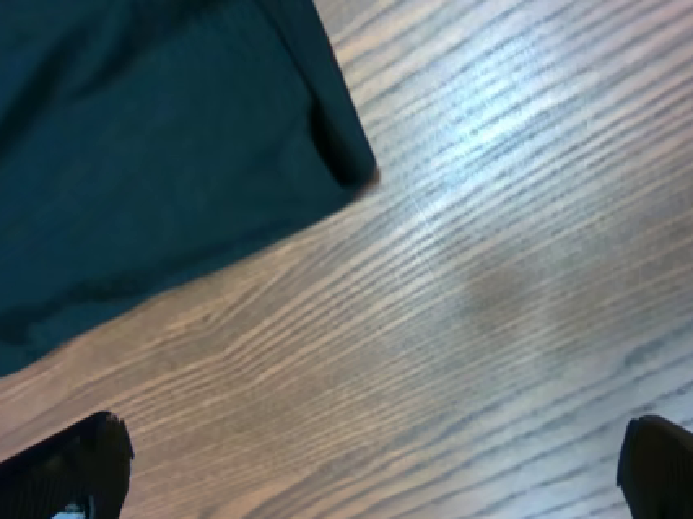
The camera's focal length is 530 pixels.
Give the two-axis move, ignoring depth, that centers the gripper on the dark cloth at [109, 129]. Just 136 millimetres left and 15 millimetres up.
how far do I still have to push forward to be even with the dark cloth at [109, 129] 195 millimetres along the approach axis.
